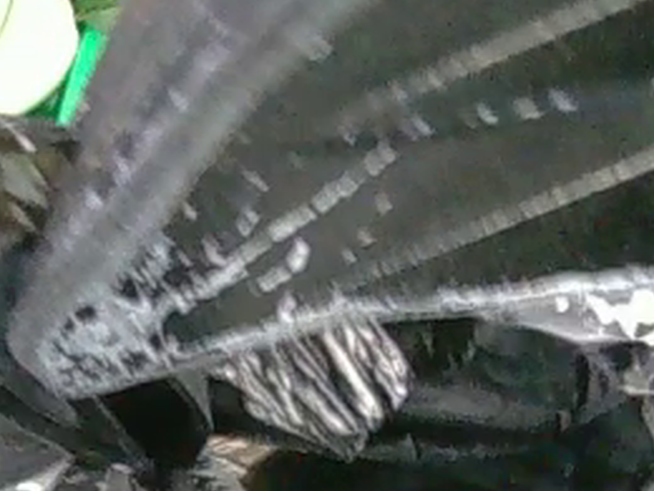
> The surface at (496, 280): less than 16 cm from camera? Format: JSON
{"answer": true}
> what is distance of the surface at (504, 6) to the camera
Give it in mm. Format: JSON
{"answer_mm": 64}
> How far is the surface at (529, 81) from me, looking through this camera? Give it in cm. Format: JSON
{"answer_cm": 7.0}
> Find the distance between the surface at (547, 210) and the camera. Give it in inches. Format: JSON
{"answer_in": 3.4}
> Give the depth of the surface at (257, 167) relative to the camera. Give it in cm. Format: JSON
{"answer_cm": 7.1}
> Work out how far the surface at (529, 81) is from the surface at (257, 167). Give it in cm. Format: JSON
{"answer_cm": 1.9}
